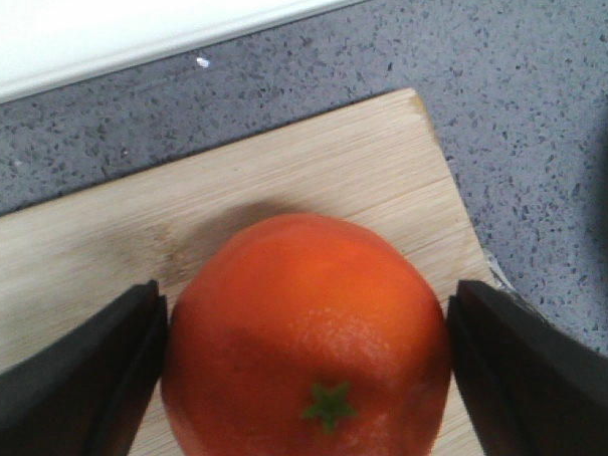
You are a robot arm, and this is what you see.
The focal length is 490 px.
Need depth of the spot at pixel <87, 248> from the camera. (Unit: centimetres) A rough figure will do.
14cm

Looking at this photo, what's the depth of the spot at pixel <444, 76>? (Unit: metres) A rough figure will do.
0.19m

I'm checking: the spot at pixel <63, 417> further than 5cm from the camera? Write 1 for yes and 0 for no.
1

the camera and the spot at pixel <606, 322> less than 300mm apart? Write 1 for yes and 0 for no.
1

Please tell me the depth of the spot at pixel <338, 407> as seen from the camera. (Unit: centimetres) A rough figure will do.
9cm

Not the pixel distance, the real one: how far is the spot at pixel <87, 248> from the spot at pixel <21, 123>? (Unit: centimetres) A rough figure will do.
5cm

